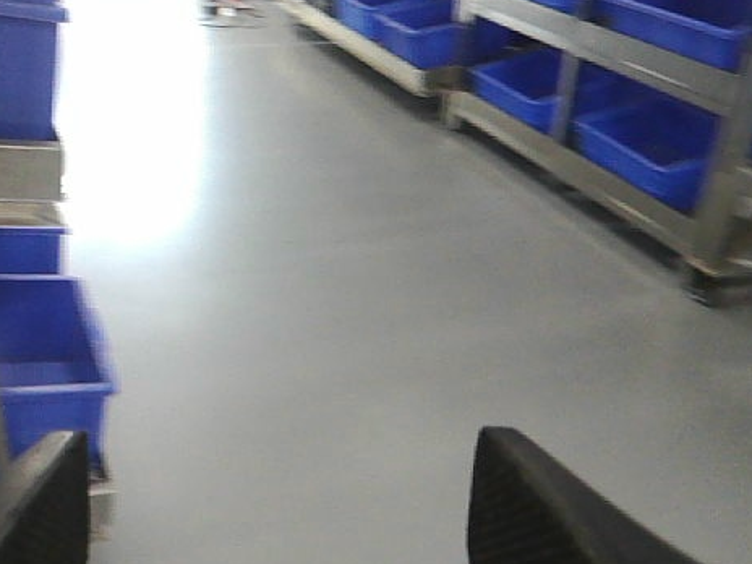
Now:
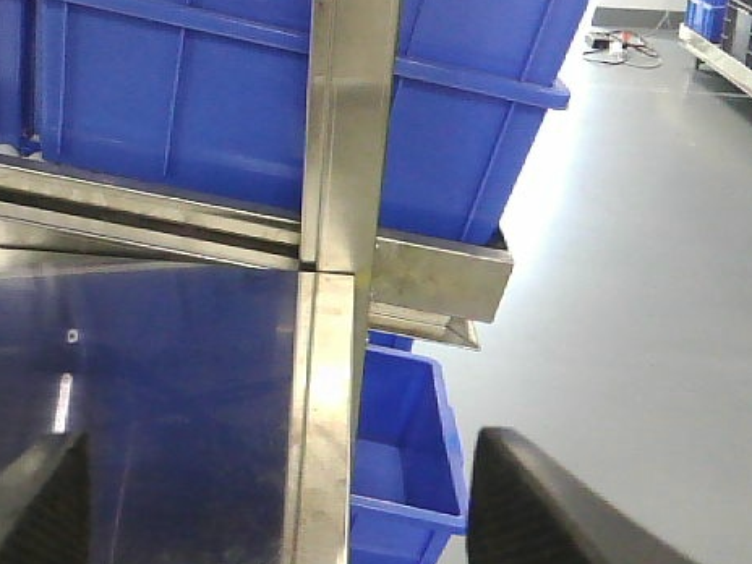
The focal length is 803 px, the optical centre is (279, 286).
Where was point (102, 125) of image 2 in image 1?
out of view
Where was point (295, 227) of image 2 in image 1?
out of view
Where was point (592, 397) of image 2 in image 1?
[239, 298]
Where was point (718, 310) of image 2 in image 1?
[329, 211]
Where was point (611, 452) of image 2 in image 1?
[258, 335]
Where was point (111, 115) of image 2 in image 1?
out of view
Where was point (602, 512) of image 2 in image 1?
on the gripper
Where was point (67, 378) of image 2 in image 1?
out of view
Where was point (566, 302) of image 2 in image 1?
[211, 230]
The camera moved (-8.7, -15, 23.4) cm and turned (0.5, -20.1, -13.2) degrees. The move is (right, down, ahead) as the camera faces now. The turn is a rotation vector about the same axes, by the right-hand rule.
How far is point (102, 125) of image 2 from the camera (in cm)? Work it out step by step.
Same point in image 1: out of view, so can't triangulate
Depth by eye ≈ 75.5 cm
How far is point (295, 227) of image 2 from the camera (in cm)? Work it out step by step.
Same point in image 1: out of view, so can't triangulate
Depth by eye ≈ 73.1 cm
